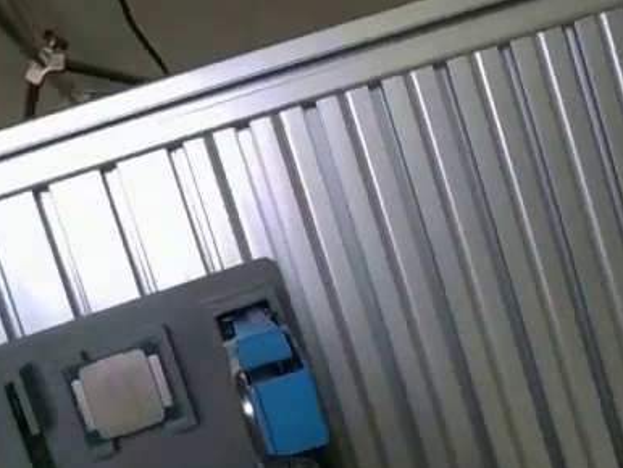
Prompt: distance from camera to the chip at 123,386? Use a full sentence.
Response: Looking through the camera, the chip at 123,386 is about 32.6 cm away.

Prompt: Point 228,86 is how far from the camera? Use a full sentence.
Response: In camera coordinates, point 228,86 has a depth of 36.4 cm.

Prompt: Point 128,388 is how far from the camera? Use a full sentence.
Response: Point 128,388 is at a depth of 32.7 cm.

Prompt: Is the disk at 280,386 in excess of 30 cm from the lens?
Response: No

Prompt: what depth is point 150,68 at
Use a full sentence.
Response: The range from the camera to point 150,68 is 112.3 cm.

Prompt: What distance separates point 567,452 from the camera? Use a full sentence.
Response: In this image, the depth of point 567,452 is roughly 38.7 cm.

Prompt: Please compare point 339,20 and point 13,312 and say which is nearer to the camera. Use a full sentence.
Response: Of point 339,20 and point 13,312, the one in front from the camera's view is point 13,312.

